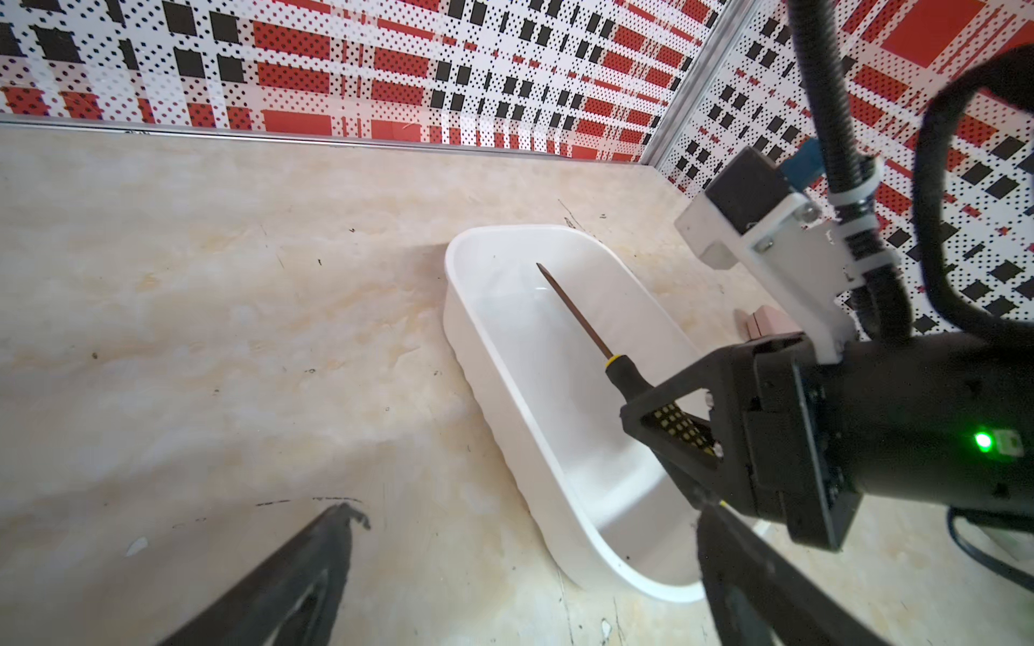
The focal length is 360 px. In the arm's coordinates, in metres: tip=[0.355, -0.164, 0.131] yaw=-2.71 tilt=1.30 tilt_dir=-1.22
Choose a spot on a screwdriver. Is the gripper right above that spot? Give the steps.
Screwdriver: at (669, 418)
Where the gripper would land: (443, 624)
Offset right in the picture ≈ 0.098 m
Offset up in the picture ≈ 0.075 m
Picture right, in the arm's axes = (cos(yaw), sin(yaw)) = (cos(-2.71), sin(-2.71)) = (-0.908, -0.418)
Picture up, in the arm's axes = (-sin(yaw), cos(yaw)) = (0.418, -0.908)
Move = offset right × picture right + offset up × picture up = 0.098 × (-0.908, -0.418) + 0.075 × (0.418, -0.908) = (-0.058, -0.109) m
Goal = tip + move = (0.355, -0.164) + (-0.058, -0.109) = (0.297, -0.273) m
Distance to move = √((-0.058)² + (-0.109)²) = 0.123 m
Lined up (within 0.02 m)? 0.123 ≥ 0.02, so no
